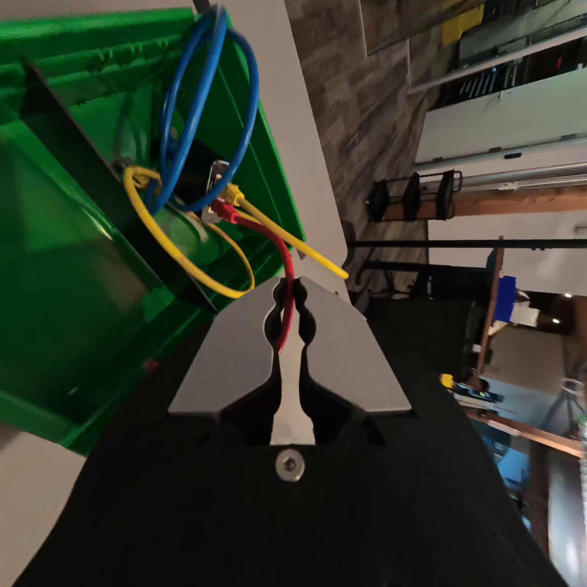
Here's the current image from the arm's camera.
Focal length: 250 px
<question>Of the point at <331, 20> and the point at <389, 283>, which one is farther from the camera?</question>
<answer>point at <389, 283></answer>
<question>What's the depth to the point at <11, 111>? Measure in cm. Digits only.</question>
<answer>16.5</answer>
<question>distance from camera to the point at <390, 316>? Measure in cm. Digits only.</question>
<answer>116.3</answer>
<question>Distance of the point at <72, 21> from the lens? Measure in cm. Digits only.</question>
<answer>12.9</answer>
